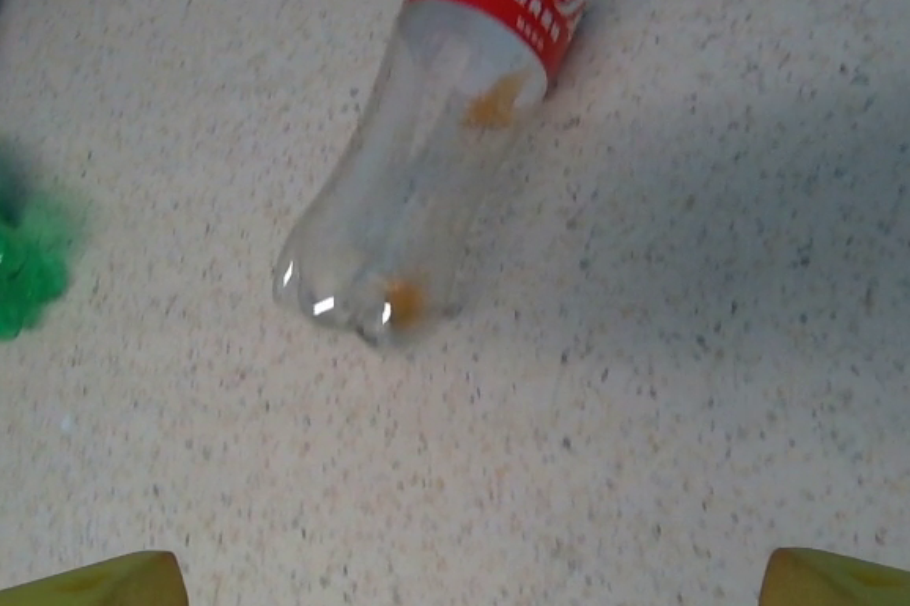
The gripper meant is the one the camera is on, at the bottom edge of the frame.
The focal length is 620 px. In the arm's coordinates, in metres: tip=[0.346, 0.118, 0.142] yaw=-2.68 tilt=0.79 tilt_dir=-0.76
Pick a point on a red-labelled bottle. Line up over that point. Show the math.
Red-labelled bottle: pixel (414, 177)
Going straight down, the gripper lands at: (594, 549)
Error right in the image ≈ -0.050 m
Error up in the image ≈ 0.130 m
Image right, in the arm's axes = (cos(yaw), sin(yaw)) = (cos(-2.68), sin(-2.68)) = (-0.895, -0.445)
Image up, in the arm's axes = (-sin(yaw), cos(yaw)) = (0.445, -0.895)
Move = error right × image right + error up × image up = -0.050 × (-0.895, -0.445) + 0.130 × (0.445, -0.895) = (0.103, -0.094) m
Goal = tip + move = (0.346, 0.118) + (0.103, -0.094) = (0.449, 0.024) m
Length of the move = √(0.103² + (-0.094)²) = 0.139 m
Lined up before the move (within 0.02 m)? 0.139 ≥ 0.02, so no
